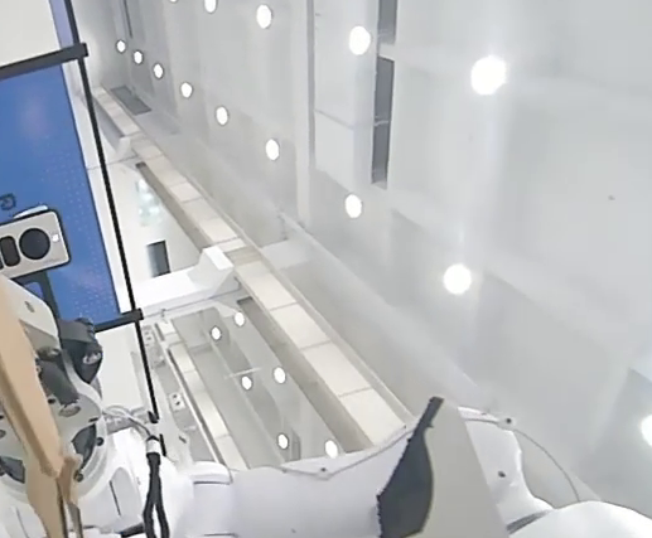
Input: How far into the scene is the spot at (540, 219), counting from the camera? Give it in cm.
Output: Somewhere near 494.8 centimeters.
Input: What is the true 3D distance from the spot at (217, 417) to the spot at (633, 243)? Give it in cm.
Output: Just about 393.7 centimeters.
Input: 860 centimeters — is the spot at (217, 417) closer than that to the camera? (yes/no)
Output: Yes
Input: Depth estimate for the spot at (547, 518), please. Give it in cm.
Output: That's 51.5 centimeters.
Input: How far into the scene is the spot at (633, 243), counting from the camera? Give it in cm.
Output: Roughly 451.4 centimeters from the viewpoint.
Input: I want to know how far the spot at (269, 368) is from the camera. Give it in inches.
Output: Roughly 272.6 inches.
